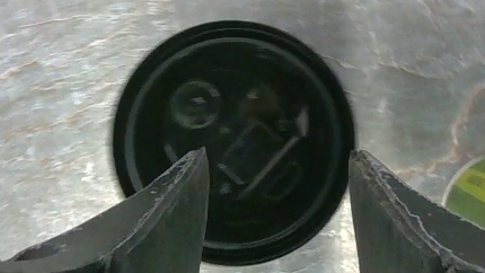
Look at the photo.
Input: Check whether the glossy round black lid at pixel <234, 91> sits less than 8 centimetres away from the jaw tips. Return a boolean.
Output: True
